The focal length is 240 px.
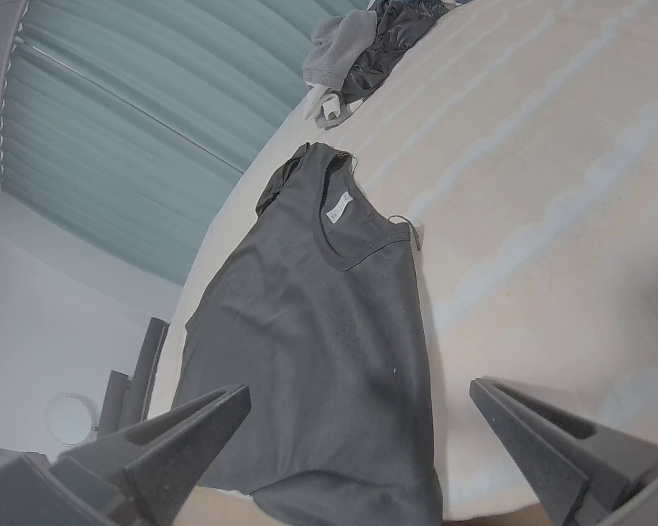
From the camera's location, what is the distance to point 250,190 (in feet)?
2.568

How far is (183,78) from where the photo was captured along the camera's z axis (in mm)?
1212

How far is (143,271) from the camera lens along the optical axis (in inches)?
93.00

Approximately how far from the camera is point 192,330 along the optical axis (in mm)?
550

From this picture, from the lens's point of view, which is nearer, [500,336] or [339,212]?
[500,336]

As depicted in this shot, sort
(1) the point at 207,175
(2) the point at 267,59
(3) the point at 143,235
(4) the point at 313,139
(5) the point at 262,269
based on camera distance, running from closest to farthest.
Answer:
(5) the point at 262,269, (4) the point at 313,139, (2) the point at 267,59, (1) the point at 207,175, (3) the point at 143,235

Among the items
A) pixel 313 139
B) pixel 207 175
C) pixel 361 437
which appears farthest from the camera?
pixel 207 175

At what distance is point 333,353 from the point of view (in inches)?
6.14

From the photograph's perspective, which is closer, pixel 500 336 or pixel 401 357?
pixel 500 336

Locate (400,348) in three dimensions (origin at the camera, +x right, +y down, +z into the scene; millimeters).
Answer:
(37, 45, 120)

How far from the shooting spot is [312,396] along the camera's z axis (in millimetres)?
153

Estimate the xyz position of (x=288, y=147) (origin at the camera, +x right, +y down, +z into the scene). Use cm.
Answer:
(-11.9, -32.6, 64.4)

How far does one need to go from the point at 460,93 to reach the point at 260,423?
13.78 inches

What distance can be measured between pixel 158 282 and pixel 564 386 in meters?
3.140

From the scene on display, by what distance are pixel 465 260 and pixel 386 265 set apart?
0.052 metres

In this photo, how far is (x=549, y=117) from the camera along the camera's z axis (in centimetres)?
9.9

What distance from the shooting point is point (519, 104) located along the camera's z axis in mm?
121

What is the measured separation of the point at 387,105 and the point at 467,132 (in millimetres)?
170

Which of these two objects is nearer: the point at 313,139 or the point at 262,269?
the point at 262,269

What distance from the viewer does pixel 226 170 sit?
1741 millimetres

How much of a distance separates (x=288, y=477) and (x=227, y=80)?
184.9 centimetres

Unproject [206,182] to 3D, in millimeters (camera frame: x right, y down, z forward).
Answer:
(-982, -638, 1782)

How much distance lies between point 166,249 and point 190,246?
0.884 feet
